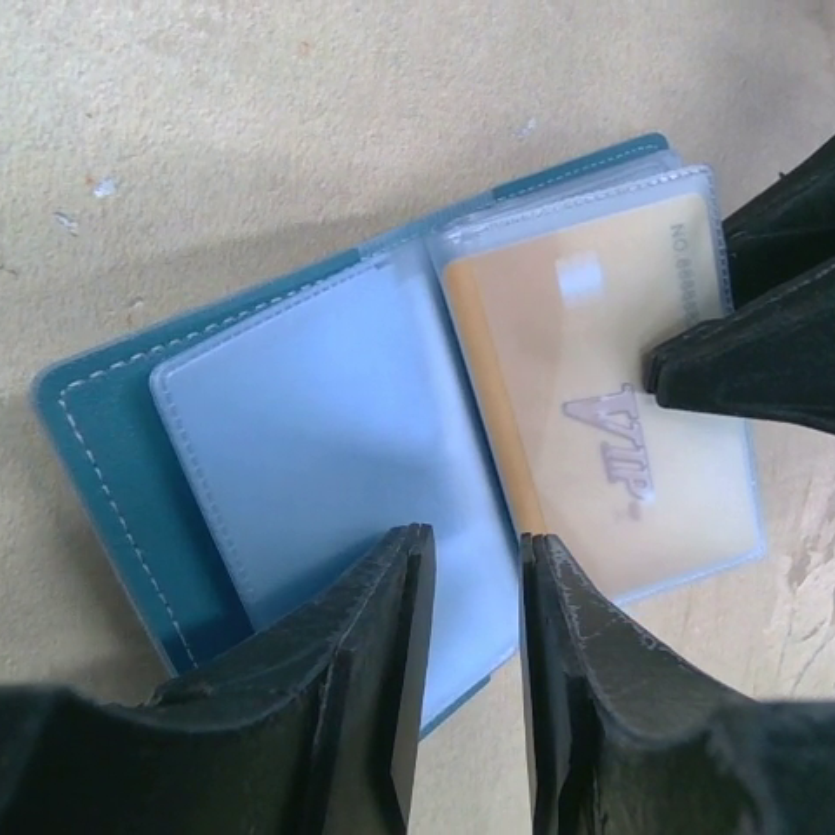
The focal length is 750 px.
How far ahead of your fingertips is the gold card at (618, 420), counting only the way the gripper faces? 0.025 meters more.
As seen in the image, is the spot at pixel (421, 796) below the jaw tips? Yes.
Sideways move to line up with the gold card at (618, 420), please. I'd say 0.030 meters to the right.
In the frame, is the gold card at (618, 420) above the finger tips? Yes.
